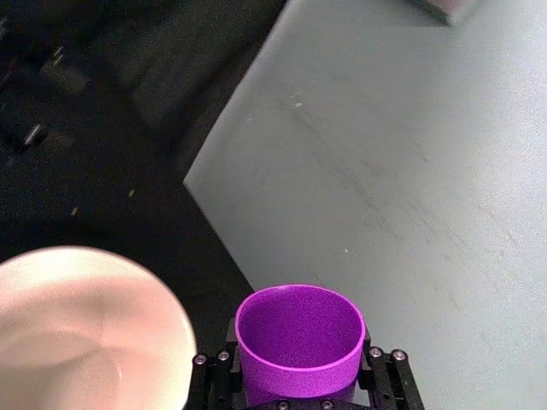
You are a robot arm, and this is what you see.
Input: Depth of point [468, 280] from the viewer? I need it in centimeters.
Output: around 58.1 cm
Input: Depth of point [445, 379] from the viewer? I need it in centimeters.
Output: around 59.4 cm
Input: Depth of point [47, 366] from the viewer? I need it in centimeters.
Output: around 22.8 cm
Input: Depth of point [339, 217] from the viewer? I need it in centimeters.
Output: around 71.6 cm
